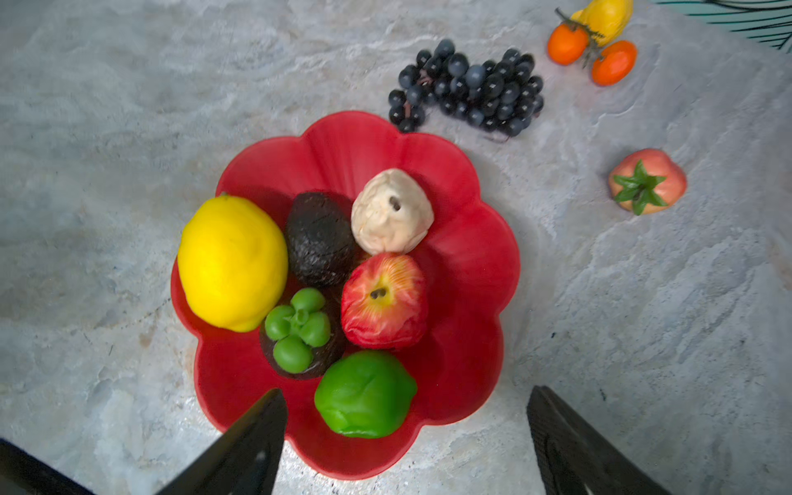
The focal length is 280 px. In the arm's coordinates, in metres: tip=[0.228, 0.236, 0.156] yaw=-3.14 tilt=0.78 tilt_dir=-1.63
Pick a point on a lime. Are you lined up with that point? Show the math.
Lime: at (364, 394)
Where the gripper would land if lowered straight down: (396, 375)
Error right in the image: about -0.020 m
Error up in the image: about -0.011 m
Image right, in the arm's axes = (cos(yaw), sin(yaw)) = (cos(-3.14), sin(-3.14)) = (-1.000, -0.002)
Image up, in the arm's axes = (-sin(yaw), cos(yaw)) = (0.002, -1.000)
Move = error right * image right + error up * image up = -0.020 * (-1.000, -0.002) + (-0.011) * (0.002, -1.000) = (0.020, 0.011) m
New position = tip + move = (0.228, 0.236) + (0.020, 0.011) = (0.248, 0.247) m
Distance to move = sqrt(0.020^2 + 0.011^2) = 0.023 m
Lined up (within 0.02 m)? 0.023 >= 0.02, so no
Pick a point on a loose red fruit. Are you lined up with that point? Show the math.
Loose red fruit: at (647, 180)
Where the gripper would land if lowered straight down: (396, 375)
Error right in the image: about 0.227 m
Error up in the image: about 0.152 m
Image right, in the arm's axes = (cos(yaw), sin(yaw)) = (cos(-3.14), sin(-3.14)) = (-1.000, -0.002)
Image up, in the arm's axes = (-sin(yaw), cos(yaw)) = (0.002, -1.000)
Move = error right * image right + error up * image up = 0.227 * (-1.000, -0.002) + 0.152 * (0.002, -1.000) = (-0.227, -0.152) m
New position = tip + move = (0.228, 0.236) + (-0.227, -0.152) = (0.001, 0.084) m
Distance to move = sqrt((-0.227)^2 + (-0.152)^2) = 0.273 m
Lined up (within 0.02 m)? 0.273 >= 0.02, so no
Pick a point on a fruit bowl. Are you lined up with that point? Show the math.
Fruit bowl: at (471, 256)
Where the gripper would land if lowered straight down: (396, 375)
Error right in the image: about 0.065 m
Error up in the image: about 0.086 m
Image right, in the arm's axes = (cos(yaw), sin(yaw)) = (cos(-3.14), sin(-3.14)) = (-1.000, -0.002)
Image up, in the arm's axes = (-sin(yaw), cos(yaw)) = (0.002, -1.000)
Move = error right * image right + error up * image up = 0.065 * (-1.000, -0.002) + 0.086 * (0.002, -1.000) = (-0.065, -0.086) m
New position = tip + move = (0.228, 0.236) + (-0.065, -0.086) = (0.163, 0.150) m
Distance to move = sqrt((-0.065)^2 + (-0.086)^2) = 0.108 m
Lined up (within 0.02 m)? 0.108 >= 0.02, so no
